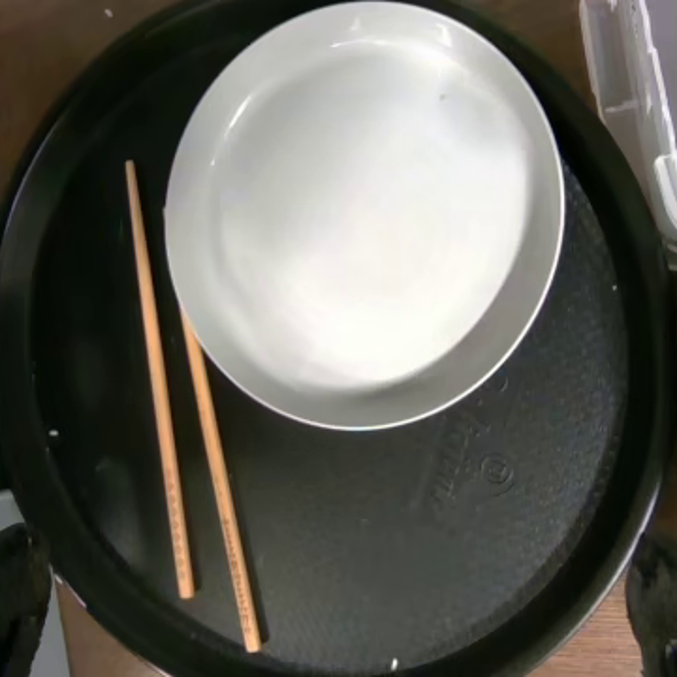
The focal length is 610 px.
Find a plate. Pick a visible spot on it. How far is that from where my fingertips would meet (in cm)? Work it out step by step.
Where the fingertips would meet: at (334, 561), depth ~ 9.5 cm
Plate: at (363, 200), depth ~ 29.1 cm
Forward = object depth - fingertip depth = 29.1 - 9.5 = 19.6 cm
Right of the fingertips ~ 1.4 cm
Down from the fingertips ~ -10.0 cm
Straight-line distance = sqrt(forward**2 + right**2 + down**2) = sqrt(19.6**2 + 1.4**2 + (-10.0)**2) = 22.0 cm
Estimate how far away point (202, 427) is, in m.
0.332
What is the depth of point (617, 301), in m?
0.255
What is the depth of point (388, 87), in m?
0.281
